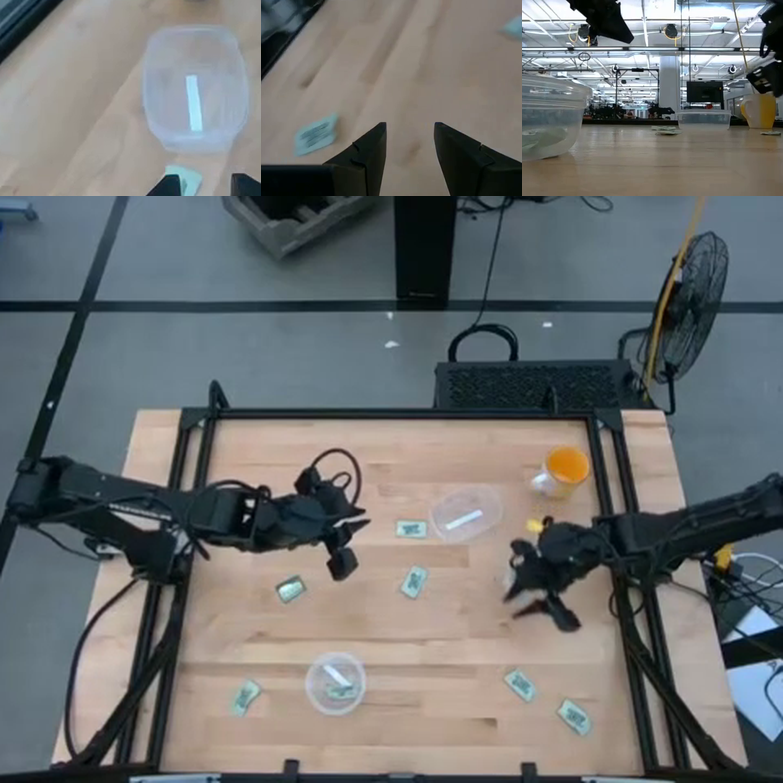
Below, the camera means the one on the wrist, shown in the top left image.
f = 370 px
[INFO] camera depth of the spot at column 30, row 140 (m): 0.386
[INFO] distance from camera to the sachet at column 191, row 103 (m): 0.383
[INFO] spatial distance the spot at column 35, row 120 to the sachet at column 191, row 103 (m): 0.167
[INFO] the spot at column 55, row 11 distance to camera (m): 0.525
[INFO] distance from camera to the spot at column 153, row 24 (m): 0.482
[INFO] deeper object, the spot at column 39, row 96 vs the spot at column 16, row 185: spot at column 39, row 96
[INFO] the spot at column 32, row 133 observed depth (m): 0.392
[INFO] the spot at column 35, row 120 depth value (m): 0.404
